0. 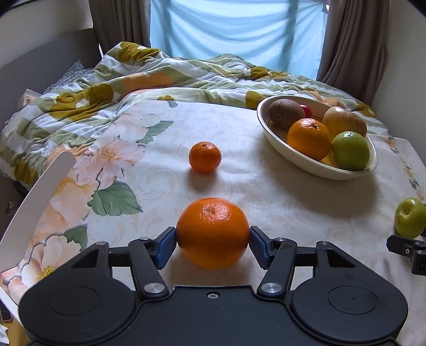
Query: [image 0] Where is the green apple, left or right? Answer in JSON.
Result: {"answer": "right"}
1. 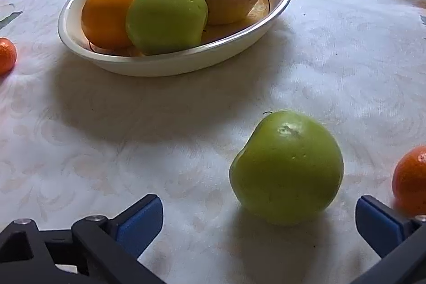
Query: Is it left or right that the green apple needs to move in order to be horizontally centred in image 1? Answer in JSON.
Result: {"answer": "left"}
